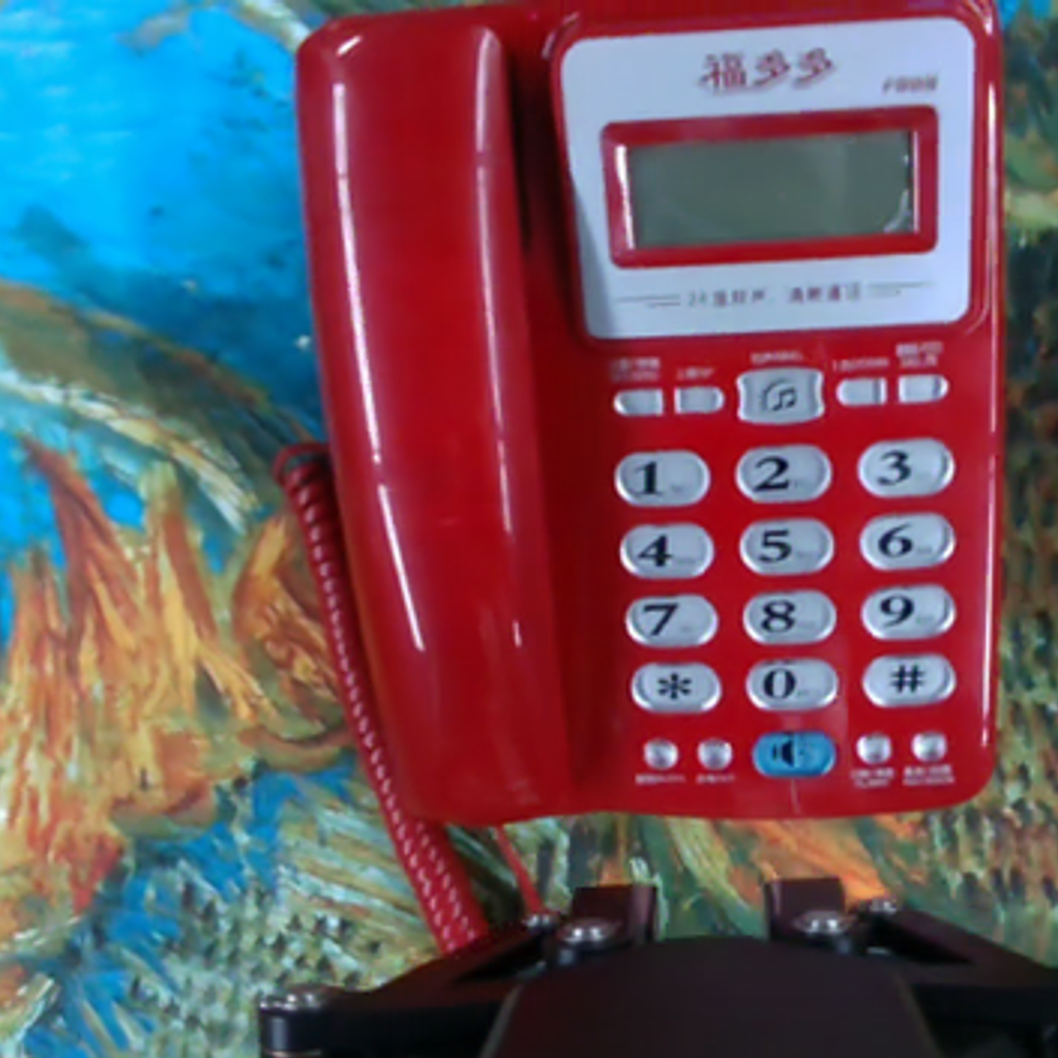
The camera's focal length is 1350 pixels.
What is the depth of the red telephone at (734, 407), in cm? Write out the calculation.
Real span ≈ 16.1 cm
Opposite edges: (327, 415), (999, 403)
Apparent span = √((999 − 327)² + (415 − 403)²) = 672 px
Depth = focal length × real span / apparent span = 1350 × 16.1 / 672 = 32.3 cm
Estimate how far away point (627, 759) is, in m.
0.36
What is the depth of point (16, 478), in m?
0.39
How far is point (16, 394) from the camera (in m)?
0.38
